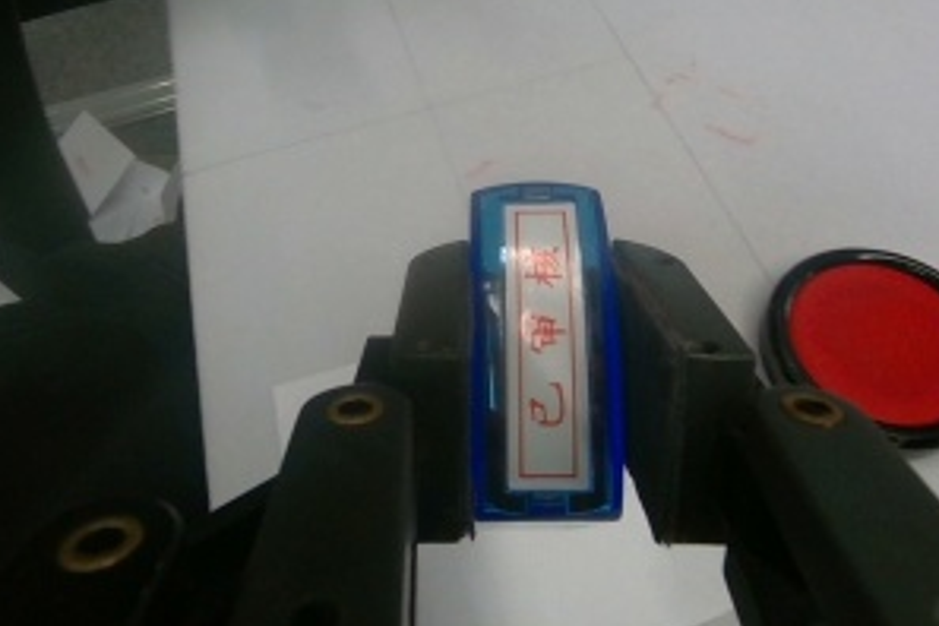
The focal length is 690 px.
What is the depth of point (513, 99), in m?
0.296
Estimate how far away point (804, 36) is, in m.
0.305
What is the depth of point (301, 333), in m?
0.242
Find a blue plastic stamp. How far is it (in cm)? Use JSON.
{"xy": [548, 460], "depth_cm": 8.3}
